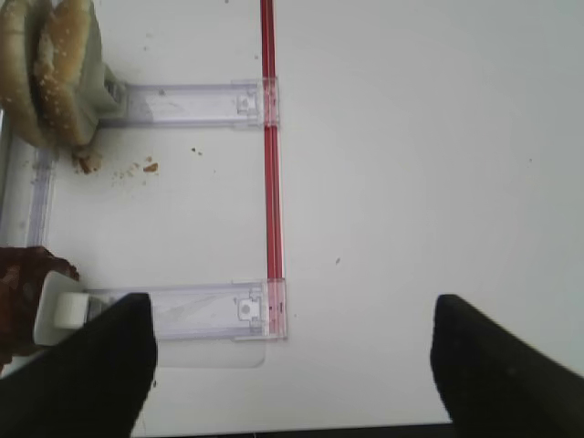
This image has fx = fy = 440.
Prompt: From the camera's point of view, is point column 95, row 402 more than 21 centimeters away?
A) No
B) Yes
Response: A

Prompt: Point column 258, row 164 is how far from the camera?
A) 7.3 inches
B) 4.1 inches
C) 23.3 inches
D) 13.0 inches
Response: D

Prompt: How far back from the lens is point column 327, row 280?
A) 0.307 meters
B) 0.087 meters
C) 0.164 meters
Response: A

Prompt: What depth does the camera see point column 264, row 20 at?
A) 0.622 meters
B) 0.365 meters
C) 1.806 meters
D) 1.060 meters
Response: B

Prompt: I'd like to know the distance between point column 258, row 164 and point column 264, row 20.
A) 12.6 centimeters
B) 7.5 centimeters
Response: A

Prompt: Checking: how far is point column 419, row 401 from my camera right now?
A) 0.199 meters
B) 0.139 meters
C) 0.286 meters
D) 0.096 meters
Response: C

